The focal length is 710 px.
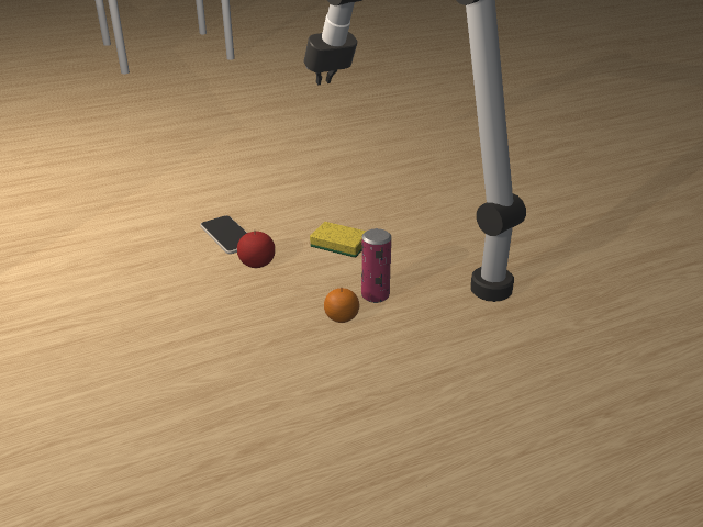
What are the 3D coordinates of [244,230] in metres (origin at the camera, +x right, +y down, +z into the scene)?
(-0.232, -0.072, 1.528)

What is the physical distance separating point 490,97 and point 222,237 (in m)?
0.644

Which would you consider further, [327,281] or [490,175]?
[327,281]

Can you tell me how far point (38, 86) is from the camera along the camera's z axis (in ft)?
7.672

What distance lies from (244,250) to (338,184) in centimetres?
42.8

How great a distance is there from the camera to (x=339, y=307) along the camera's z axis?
1.229 metres

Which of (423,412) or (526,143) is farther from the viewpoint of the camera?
(526,143)

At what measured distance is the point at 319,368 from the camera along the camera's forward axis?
1.163m

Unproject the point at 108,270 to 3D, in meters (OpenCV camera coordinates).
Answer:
(-0.485, 0.014, 1.408)

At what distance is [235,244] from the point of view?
4.847 feet

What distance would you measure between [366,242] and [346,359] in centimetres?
21.3

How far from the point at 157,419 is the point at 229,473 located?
160 mm

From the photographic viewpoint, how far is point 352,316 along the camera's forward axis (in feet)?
4.079

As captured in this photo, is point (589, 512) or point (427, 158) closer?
point (589, 512)

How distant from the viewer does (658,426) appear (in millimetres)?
1054

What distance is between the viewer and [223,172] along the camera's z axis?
1.784 metres

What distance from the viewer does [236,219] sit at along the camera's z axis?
1.585m
